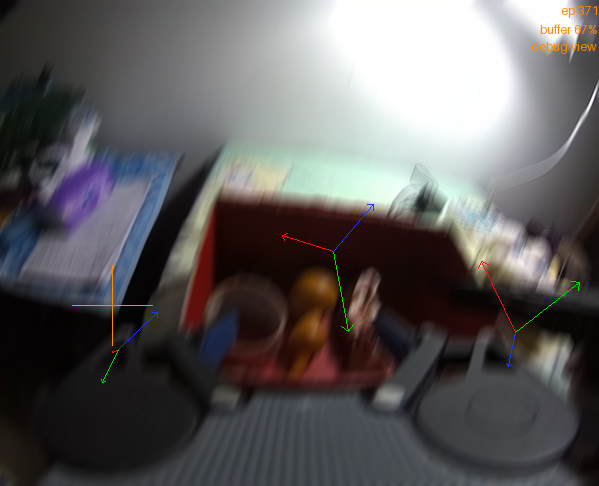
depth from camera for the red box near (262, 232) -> 30.2 cm
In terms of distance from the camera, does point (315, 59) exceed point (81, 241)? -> Yes
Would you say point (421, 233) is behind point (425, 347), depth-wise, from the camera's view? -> Yes
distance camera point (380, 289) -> 38.6 cm
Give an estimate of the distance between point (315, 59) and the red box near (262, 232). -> 45.9 cm
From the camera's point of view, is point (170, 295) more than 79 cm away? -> No
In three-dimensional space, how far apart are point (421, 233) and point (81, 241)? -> 51.7 cm
